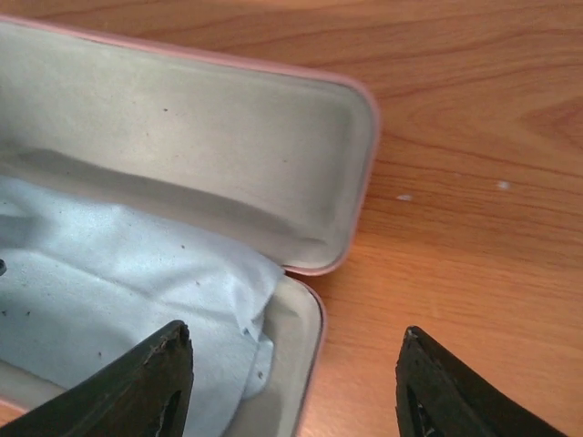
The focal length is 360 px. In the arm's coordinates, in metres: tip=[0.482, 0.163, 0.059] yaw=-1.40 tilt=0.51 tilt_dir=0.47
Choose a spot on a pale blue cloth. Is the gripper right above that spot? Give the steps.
Pale blue cloth: pixel (100, 272)
Where the gripper would land: (310, 311)
Gap right in the image ≈ -0.083 m
Gap up in the image ≈ 0.012 m
Image right, in the arm's axes = (cos(yaw), sin(yaw)) = (cos(-1.40), sin(-1.40)) = (0.170, -0.985)
Image up, in the arm's axes = (-sin(yaw), cos(yaw)) = (0.985, 0.170)
Move = gap right × image right + gap up × image up = -0.083 × (0.170, -0.985) + 0.012 × (0.985, 0.170) = (-0.002, 0.084) m
New position = tip + move = (0.482, 0.163) + (-0.002, 0.084) = (0.480, 0.247) m
Length of the move = √((-0.002)² + 0.084²) = 0.084 m
Lined up (within 0.02 m)? 0.084 ≥ 0.02, so no
